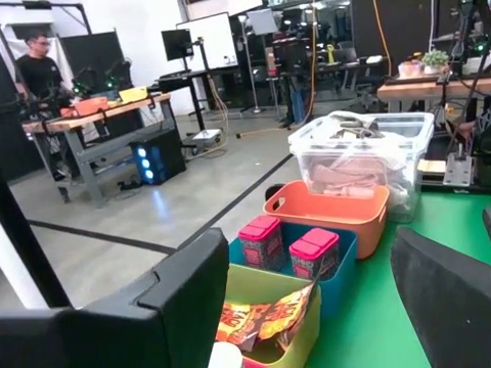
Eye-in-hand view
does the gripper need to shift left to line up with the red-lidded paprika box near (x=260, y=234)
Yes
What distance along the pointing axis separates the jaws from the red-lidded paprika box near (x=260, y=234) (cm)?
Around 35.7 centimeters
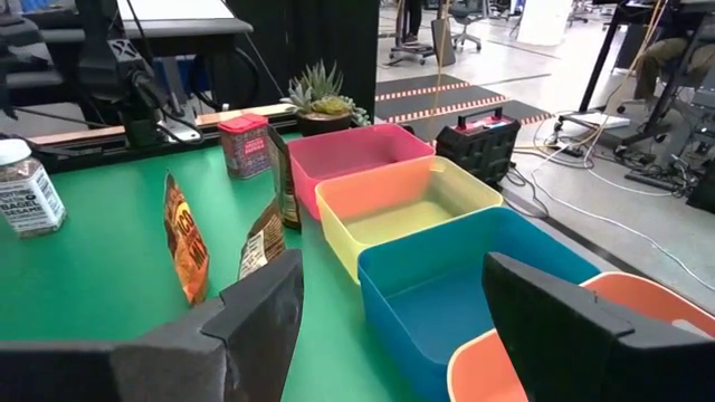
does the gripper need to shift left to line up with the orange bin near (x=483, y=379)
No
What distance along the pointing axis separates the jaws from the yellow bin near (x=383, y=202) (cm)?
Around 35.3 centimeters
